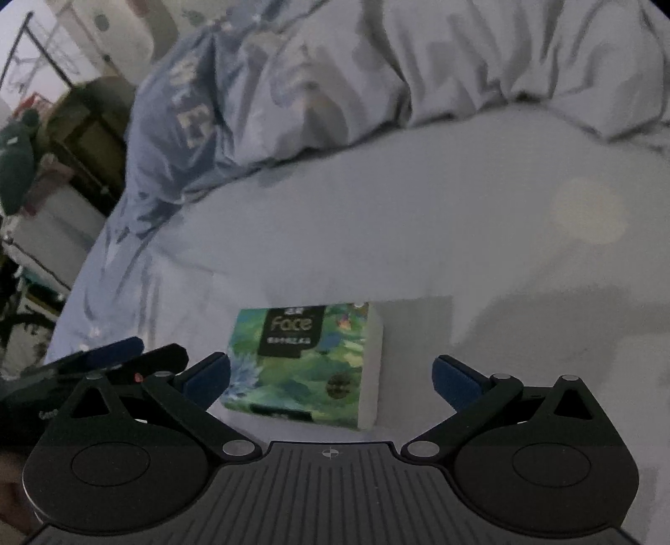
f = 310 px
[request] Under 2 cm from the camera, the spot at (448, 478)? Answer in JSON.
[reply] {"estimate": false}
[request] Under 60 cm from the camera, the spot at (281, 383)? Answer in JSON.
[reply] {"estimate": true}
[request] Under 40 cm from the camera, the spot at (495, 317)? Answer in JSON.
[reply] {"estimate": true}
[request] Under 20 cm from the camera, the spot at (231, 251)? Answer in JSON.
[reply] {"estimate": false}
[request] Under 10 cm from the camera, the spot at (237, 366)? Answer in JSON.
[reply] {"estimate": false}
